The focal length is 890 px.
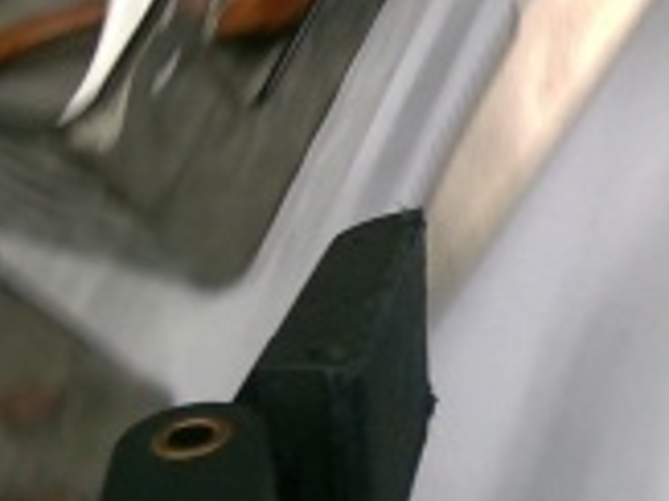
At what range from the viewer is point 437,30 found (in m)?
0.263

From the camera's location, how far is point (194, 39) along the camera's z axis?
0.195 m

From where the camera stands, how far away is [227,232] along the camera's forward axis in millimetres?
230

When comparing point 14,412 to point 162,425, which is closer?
point 162,425

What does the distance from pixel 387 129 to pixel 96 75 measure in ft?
0.276

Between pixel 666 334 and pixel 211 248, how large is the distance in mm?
113

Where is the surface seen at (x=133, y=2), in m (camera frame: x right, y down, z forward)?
(-0.056, -0.072, 0.272)

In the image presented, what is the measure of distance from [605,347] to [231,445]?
6.01 inches

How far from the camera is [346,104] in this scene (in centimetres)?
25.8

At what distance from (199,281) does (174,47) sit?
71 mm

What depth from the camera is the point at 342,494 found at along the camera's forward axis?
7.6 cm

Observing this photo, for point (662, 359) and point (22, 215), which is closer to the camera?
point (662, 359)

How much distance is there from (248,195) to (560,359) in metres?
0.087

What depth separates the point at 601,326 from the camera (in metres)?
0.208

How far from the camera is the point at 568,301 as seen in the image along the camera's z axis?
0.213 metres

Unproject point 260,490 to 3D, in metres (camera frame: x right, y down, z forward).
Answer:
(-0.005, 0.017, 0.066)

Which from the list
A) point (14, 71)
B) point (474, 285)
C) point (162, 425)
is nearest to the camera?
point (162, 425)

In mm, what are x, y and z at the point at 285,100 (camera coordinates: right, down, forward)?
(-12, -38, 235)

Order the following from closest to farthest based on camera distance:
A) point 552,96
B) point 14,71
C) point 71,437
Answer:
point 552,96
point 71,437
point 14,71

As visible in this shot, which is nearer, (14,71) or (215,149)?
(215,149)

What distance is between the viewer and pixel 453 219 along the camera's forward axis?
16.4 cm

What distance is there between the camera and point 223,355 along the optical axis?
233mm
